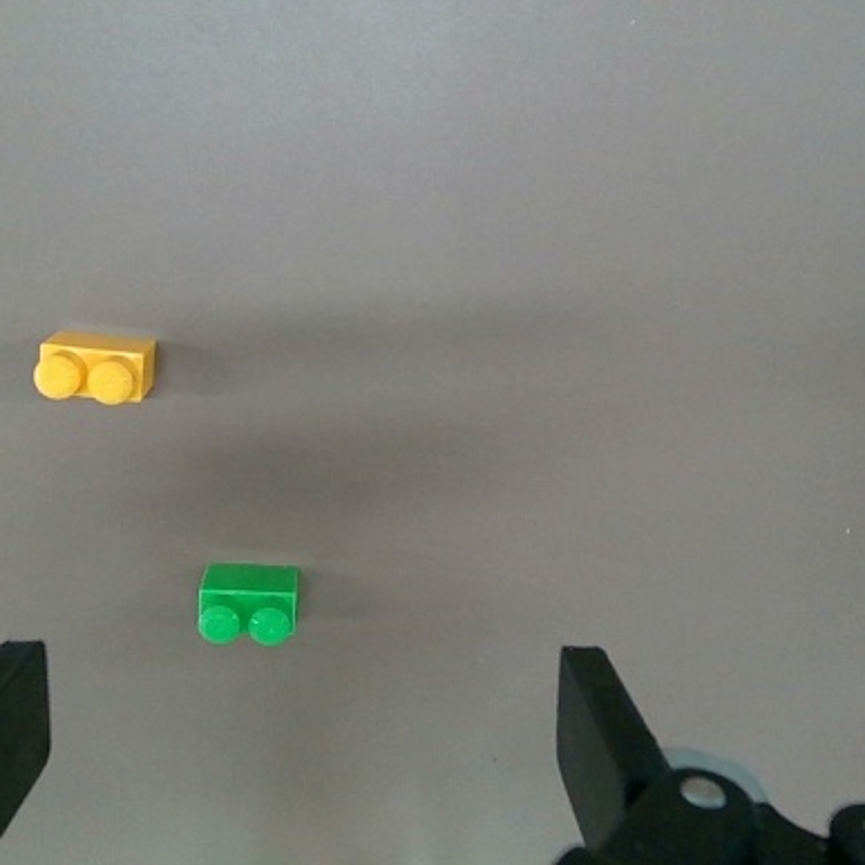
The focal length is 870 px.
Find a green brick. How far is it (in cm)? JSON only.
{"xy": [244, 597], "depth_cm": 56.1}
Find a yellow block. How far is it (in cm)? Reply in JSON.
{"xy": [79, 363], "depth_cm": 51.9}
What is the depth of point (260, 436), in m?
0.58
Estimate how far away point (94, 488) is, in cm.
58.0
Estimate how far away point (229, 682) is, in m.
0.62
